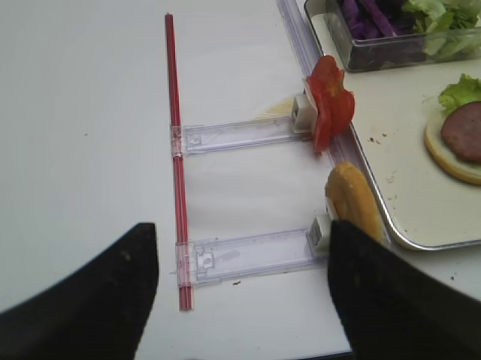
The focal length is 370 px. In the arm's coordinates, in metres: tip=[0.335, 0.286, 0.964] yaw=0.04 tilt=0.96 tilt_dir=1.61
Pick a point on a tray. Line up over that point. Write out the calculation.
Tray: pixel (430, 209)
Spot straight below the gripper: (242, 338)
Offset right in the picture ≈ 0.169 m
Offset up in the picture ≈ 0.101 m
Picture right, in the arm's axes = (cos(yaw), sin(yaw)) = (cos(0.04), sin(0.04)) = (0.999, 0.040)
Picture up, in the arm's axes = (-sin(yaw), cos(yaw)) = (-0.040, 0.999)
Move = offset right · picture right + offset up · picture up = 0.169 · (0.999, 0.040) + 0.101 · (-0.040, 0.999) = (0.165, 0.108) m
New position = tip + move = (0.335, 0.286) + (0.165, 0.108) = (0.500, 0.394) m
Length of the move = √(0.165² + 0.108²) = 0.197 m
Lined up before the move (within 0.02 m)? 0.197 ≥ 0.02, so no
